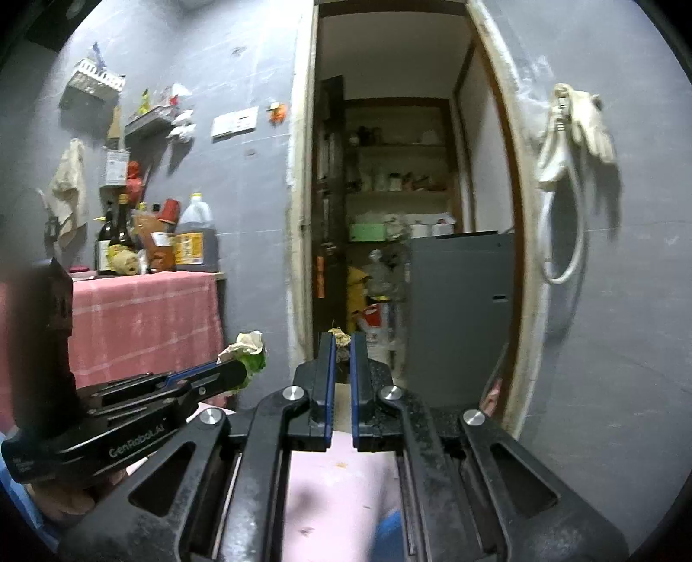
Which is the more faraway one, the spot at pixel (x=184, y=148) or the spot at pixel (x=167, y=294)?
The spot at pixel (x=184, y=148).

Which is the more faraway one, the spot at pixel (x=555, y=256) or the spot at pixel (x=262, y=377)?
The spot at pixel (x=262, y=377).

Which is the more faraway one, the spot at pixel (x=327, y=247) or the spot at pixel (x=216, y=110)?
The spot at pixel (x=327, y=247).

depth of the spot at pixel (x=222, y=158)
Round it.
30 in.

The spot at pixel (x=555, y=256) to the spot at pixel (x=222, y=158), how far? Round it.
42 in.

